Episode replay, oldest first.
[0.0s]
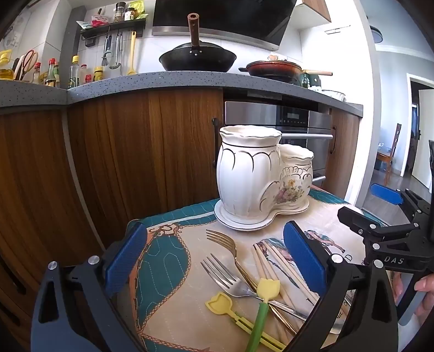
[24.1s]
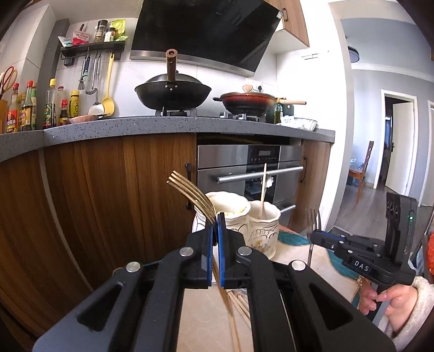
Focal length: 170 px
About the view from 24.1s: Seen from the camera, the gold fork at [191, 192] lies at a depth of 0.110 m.
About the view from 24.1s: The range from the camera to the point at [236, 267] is 0.070 m.
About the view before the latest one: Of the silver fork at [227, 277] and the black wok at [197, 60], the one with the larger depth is the black wok.
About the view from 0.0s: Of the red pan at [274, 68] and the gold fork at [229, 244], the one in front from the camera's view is the gold fork.
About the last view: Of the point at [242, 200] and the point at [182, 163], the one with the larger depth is the point at [182, 163].
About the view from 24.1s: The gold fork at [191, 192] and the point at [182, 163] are 0.401 m apart.
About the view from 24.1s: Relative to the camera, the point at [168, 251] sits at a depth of 0.555 m.
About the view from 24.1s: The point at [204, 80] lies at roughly 1.017 m from the camera.
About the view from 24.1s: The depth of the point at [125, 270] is 0.060 m.
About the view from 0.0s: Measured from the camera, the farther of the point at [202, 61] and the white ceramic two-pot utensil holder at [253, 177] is the point at [202, 61].
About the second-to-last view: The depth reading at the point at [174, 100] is 0.418 m.
